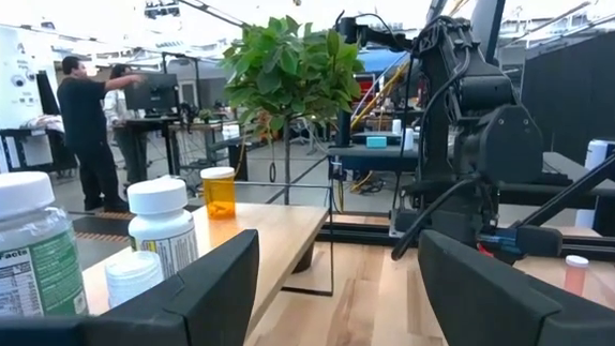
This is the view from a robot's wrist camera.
Prompt: From the wrist camera's view, toward which side should the white cap located at <156, 196> be moved to get in line with the gripper?
Response: Right

Prompt: Look at the small yellow vial. Is the white cap located at <156, 196> farther from the camera than that, or closer?
Response: Closer

Prompt: From the small yellow vial, is the gripper toward the right or left edge of the image?
Response: Right

